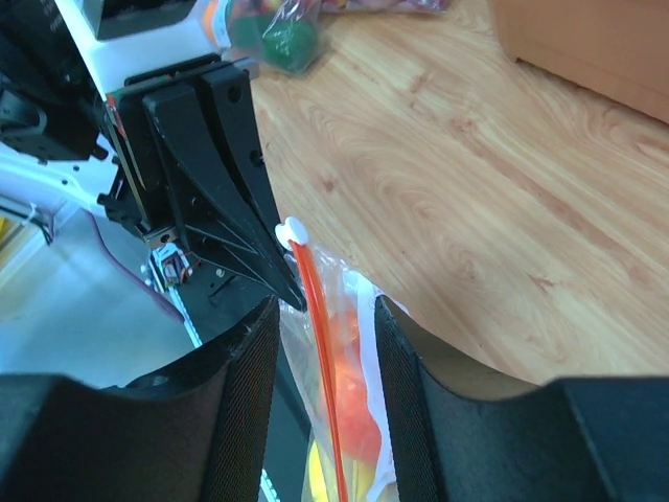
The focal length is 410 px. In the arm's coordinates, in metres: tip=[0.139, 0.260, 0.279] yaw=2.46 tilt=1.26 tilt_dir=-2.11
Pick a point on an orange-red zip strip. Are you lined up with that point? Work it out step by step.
Orange-red zip strip: at (315, 303)
Spot straight below the gripper: (443, 366)
Offset right in the image: about -0.022 m
Offset up in the image: about 0.010 m
Image right, in the arm's axes = (cos(yaw), sin(yaw)) = (cos(2.46), sin(2.46)) = (-0.777, 0.630)
Image up, in the arm's axes = (-sin(yaw), cos(yaw)) = (-0.630, -0.777)
Move = offset right * image right + offset up * image up = -0.022 * (-0.777, 0.630) + 0.010 * (-0.630, -0.777) = (0.011, -0.022) m
Target = tip + move = (0.139, 0.260) + (0.011, -0.022) = (0.150, 0.238) m
Distance to move = sqrt(0.011^2 + (-0.022)^2) = 0.025 m
Lined up (within 0.02 m)? 0.025 >= 0.02, so no
